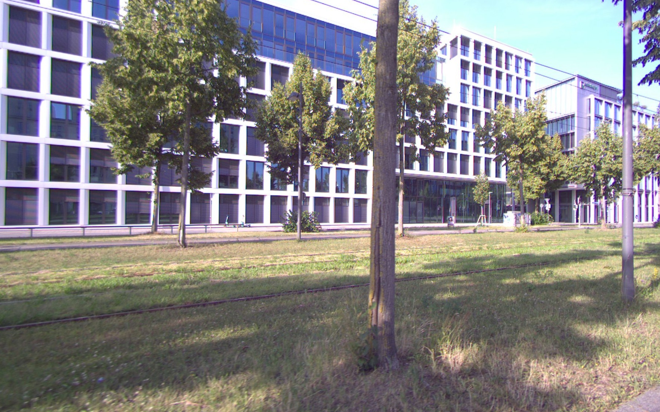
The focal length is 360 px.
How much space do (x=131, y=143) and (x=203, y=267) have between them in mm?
15102

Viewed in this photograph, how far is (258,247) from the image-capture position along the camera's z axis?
12446 millimetres

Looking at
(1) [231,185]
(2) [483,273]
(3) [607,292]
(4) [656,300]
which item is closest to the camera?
(4) [656,300]

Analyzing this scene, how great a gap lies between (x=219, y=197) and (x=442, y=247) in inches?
1099

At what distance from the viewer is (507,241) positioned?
15.0 m

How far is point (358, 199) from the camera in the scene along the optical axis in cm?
4511

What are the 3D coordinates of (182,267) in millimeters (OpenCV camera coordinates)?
(-3454, 1371, 8532)

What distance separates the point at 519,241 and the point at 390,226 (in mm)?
14077

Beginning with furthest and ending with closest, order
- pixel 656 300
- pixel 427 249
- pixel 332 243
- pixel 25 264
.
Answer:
pixel 332 243 → pixel 427 249 → pixel 25 264 → pixel 656 300

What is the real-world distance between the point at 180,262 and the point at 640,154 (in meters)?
38.9

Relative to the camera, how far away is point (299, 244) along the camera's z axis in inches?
523

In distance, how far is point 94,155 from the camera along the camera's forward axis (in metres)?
31.3

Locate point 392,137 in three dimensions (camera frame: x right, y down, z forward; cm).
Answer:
(53, -56, 307)

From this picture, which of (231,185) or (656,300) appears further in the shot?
(231,185)

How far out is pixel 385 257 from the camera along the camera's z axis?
3.02 m

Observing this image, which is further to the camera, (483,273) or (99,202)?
(99,202)

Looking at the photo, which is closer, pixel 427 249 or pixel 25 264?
pixel 25 264

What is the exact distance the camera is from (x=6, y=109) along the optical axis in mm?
28094

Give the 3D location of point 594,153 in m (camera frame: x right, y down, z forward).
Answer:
(19.38, -3.71, 26.77)

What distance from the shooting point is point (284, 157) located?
83.1ft

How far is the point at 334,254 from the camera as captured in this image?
35.6 feet

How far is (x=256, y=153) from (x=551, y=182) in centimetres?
3394

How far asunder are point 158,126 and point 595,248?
21970 mm
